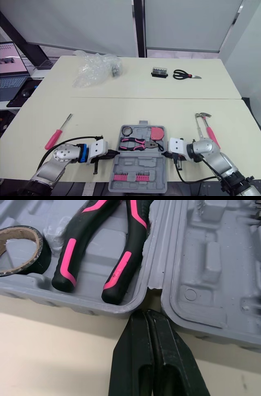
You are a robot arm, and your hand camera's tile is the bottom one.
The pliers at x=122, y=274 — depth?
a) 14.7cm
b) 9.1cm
b)
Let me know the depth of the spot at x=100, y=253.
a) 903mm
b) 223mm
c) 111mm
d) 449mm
c)
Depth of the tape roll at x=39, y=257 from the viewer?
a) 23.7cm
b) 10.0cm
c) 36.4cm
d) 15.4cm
b)
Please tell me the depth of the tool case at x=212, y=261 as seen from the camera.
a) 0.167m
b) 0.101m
b)
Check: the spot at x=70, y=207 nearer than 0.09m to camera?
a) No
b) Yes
a)
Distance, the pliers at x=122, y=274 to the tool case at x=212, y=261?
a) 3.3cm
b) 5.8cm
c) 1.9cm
b)
